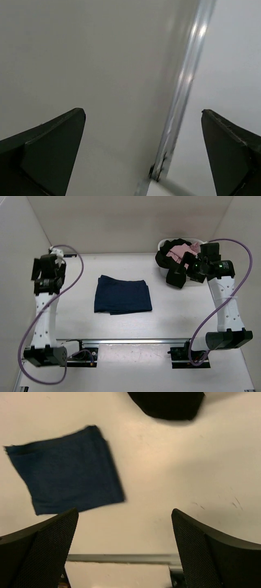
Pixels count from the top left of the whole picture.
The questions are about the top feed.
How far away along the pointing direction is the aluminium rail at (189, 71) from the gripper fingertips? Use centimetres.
Around 26.0 centimetres

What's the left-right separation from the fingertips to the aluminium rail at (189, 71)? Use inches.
3.7 inches right

